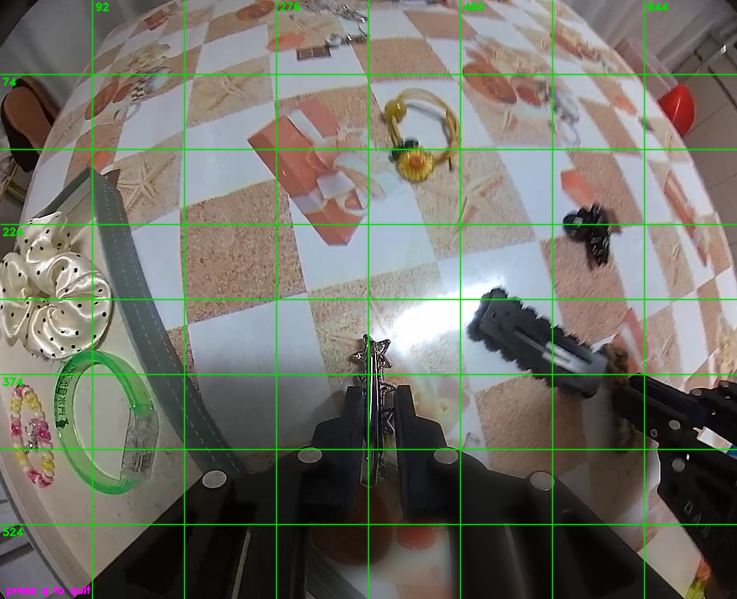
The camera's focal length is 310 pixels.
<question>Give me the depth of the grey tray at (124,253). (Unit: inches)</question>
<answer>4.9 in.</answer>
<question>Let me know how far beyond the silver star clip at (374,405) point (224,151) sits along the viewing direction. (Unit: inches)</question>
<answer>1.6 in.</answer>
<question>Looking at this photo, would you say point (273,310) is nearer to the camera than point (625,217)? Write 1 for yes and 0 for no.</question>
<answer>1</answer>
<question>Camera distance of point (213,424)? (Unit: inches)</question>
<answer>5.0 in.</answer>
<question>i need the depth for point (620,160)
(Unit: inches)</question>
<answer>7.2 in.</answer>
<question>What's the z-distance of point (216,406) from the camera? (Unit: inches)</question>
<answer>5.1 in.</answer>
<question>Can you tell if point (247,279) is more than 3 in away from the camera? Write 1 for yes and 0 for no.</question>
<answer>1</answer>
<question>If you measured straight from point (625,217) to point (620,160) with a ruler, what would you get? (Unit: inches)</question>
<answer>2.5 in.</answer>
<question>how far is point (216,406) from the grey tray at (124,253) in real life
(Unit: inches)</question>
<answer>3.7 in.</answer>
